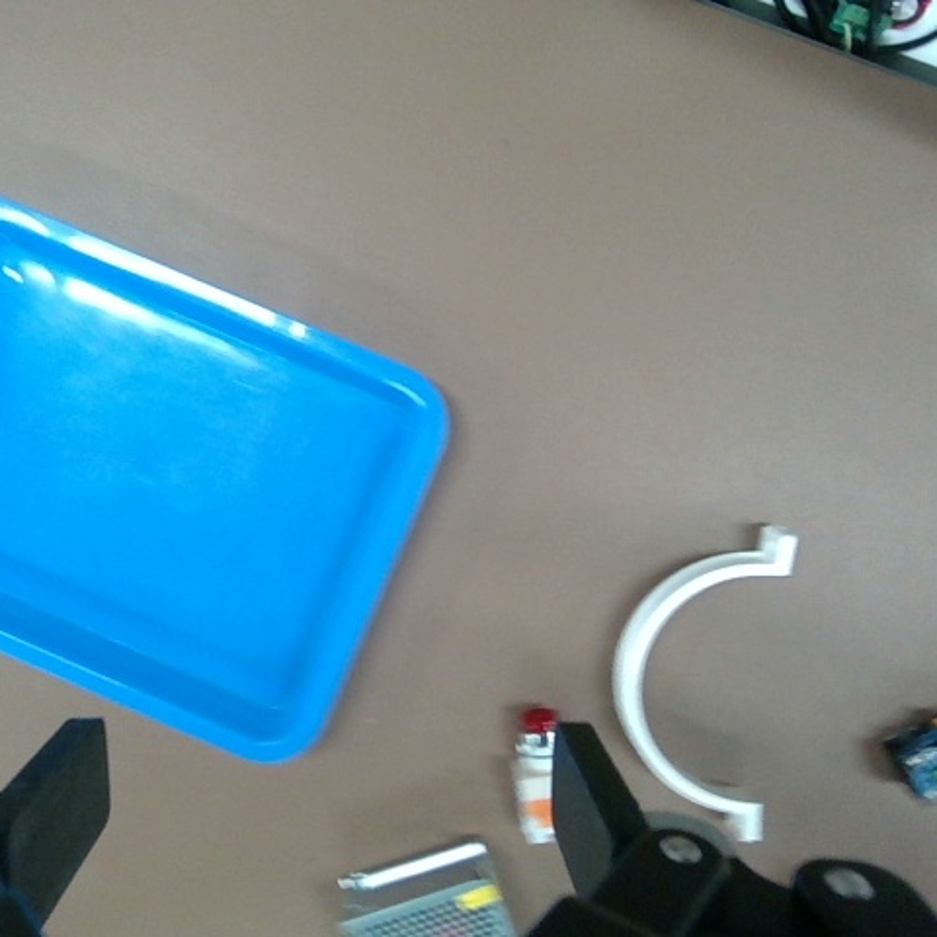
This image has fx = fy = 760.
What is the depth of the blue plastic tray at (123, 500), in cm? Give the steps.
Real span: about 26.2 cm
Edge pixels: (51, 674), (212, 288)
Apparent span = sqrt((212 - 51)^2 + (674 - 288)^2) = 418 px
Depth = focal length * real span / apparent span = 760 * 26.2 / 418 = 47.6 cm
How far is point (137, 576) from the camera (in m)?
0.50
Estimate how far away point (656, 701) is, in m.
0.49
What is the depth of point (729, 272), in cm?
46.3
